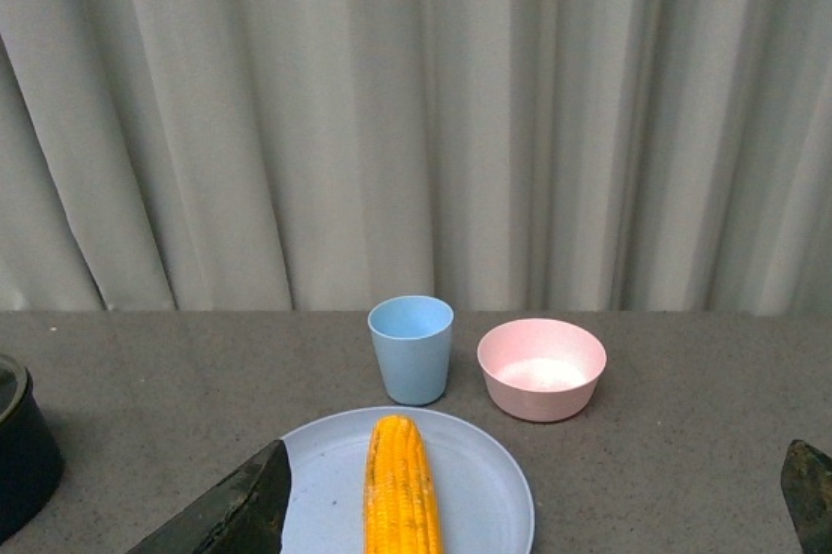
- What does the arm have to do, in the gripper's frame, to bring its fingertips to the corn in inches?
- Left by 2.1 inches, down by 9.1 inches, forward by 7.1 inches
